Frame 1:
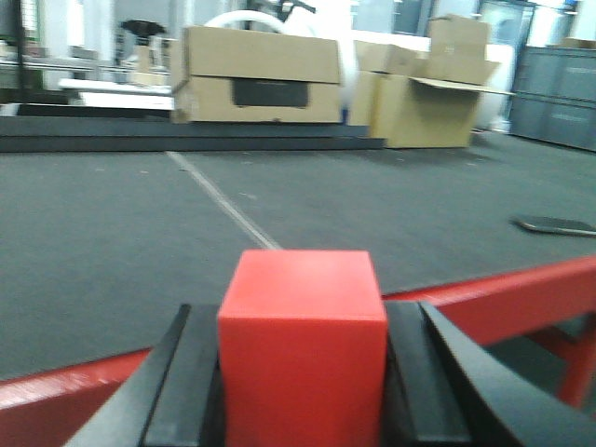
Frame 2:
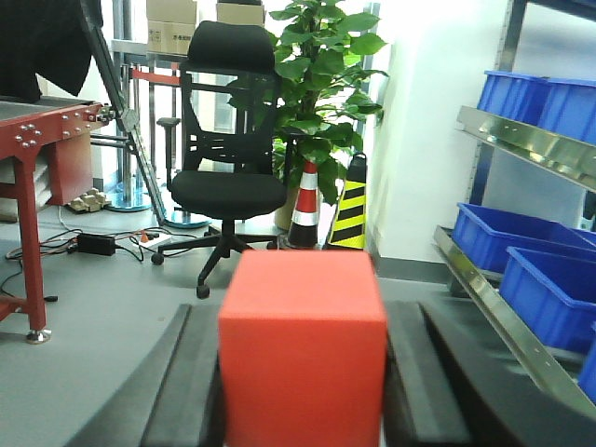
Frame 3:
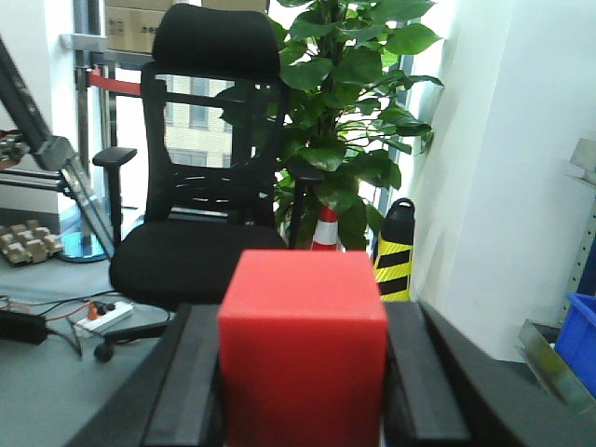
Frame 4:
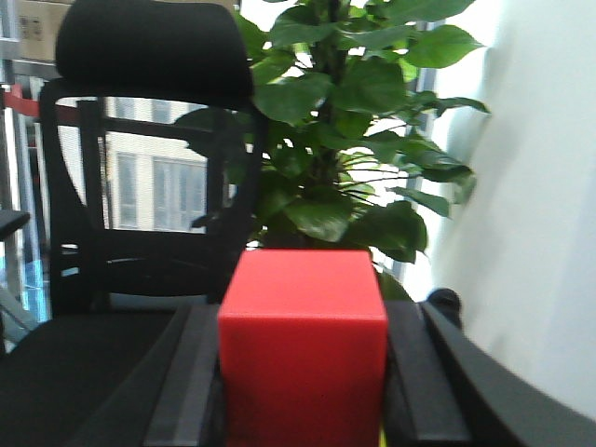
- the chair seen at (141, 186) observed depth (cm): 103.3
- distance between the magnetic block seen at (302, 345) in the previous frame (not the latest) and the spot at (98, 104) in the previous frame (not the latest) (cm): 236.3
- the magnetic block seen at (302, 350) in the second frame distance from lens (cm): 8.5
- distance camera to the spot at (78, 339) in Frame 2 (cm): 169.1
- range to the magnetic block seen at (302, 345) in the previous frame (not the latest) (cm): 8.3
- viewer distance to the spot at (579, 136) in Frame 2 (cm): 123.6
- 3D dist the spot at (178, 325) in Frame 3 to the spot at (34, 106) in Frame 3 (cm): 142.4
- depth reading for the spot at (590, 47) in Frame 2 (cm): 194.8
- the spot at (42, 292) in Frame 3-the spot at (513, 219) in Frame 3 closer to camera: spot at (513, 219) in Frame 3
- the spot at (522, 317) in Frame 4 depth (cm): 94.0
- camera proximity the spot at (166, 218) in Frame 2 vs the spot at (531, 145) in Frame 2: spot at (531, 145) in Frame 2
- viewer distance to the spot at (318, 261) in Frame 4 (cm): 10.6
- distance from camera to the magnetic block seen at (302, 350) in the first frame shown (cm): 8.8
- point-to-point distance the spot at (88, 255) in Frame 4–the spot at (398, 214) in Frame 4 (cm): 74.0
